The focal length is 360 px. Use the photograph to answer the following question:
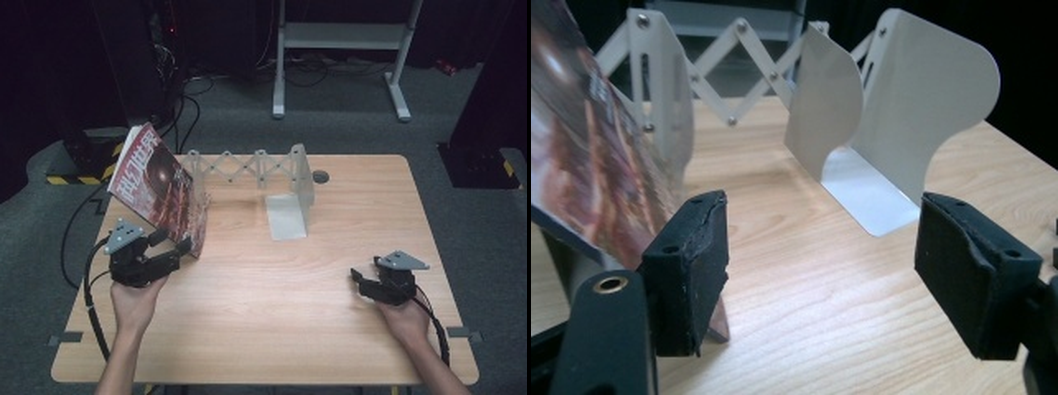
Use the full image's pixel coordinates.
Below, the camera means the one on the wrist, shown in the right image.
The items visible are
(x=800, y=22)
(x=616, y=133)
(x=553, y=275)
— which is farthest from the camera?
(x=800, y=22)

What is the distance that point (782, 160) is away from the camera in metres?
0.418

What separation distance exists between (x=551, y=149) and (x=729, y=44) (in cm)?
19.8

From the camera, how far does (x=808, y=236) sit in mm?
337

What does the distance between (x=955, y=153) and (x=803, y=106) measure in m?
0.278

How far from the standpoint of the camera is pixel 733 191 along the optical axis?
360 millimetres

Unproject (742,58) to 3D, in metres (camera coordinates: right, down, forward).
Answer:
(-0.325, -0.871, 2.219)

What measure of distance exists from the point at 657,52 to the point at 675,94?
3.5 centimetres

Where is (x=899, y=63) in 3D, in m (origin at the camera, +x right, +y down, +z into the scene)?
(0.110, -0.141, 0.377)

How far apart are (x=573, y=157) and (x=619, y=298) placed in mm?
122

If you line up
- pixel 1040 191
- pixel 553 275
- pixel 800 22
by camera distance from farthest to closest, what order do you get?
pixel 800 22 → pixel 1040 191 → pixel 553 275

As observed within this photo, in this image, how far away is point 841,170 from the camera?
16.75 inches

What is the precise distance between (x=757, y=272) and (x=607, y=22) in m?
1.444

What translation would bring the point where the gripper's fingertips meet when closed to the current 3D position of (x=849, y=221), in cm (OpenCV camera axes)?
(4.7, 1.8, 25.1)

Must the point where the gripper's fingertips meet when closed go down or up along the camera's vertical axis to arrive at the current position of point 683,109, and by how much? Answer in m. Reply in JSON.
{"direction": "up", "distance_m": 0.066}

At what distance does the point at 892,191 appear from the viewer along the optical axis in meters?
0.415

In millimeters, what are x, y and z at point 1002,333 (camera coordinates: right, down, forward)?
(42, 27, 72)

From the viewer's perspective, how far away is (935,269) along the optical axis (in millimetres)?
91

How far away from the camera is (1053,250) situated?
1.216ft

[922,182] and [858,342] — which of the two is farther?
[922,182]

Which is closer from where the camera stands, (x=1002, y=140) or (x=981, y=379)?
(x=981, y=379)

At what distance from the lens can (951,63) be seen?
331mm

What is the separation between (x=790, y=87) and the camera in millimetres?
362

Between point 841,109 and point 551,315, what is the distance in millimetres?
266

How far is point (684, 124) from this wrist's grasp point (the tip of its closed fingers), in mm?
165

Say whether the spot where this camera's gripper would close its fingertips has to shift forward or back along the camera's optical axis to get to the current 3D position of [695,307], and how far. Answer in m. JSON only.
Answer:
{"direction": "back", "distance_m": 0.040}

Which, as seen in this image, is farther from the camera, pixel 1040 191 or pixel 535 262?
pixel 1040 191
